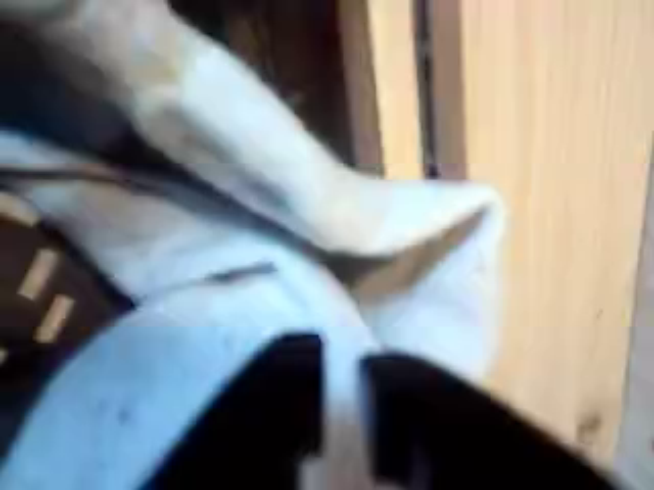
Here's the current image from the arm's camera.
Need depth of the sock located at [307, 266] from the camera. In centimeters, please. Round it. approx. 15 cm
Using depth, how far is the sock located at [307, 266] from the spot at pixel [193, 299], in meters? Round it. approx. 0.01 m
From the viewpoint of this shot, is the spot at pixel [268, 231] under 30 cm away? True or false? true
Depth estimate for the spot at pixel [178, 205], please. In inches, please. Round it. approx. 6 in
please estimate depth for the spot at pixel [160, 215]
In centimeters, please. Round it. approx. 15 cm
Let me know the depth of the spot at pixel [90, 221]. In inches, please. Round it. approx. 6 in
